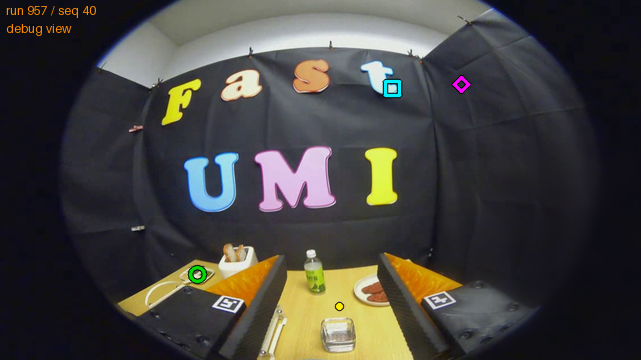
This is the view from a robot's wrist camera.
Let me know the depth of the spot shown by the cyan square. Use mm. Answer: The estimated depth of the spot shown by the cyan square from the camera is 848 mm.
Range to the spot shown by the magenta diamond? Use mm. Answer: The camera is separated from the spot shown by the magenta diamond by 603 mm.
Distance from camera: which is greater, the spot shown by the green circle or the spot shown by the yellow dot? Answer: Looking at the spot shown by the green circle and the spot shown by the yellow dot, the one further back is the spot shown by the green circle.
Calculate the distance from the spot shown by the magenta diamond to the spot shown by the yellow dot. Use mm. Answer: From the spot shown by the magenta diamond to the spot shown by the yellow dot it is 1215 mm.
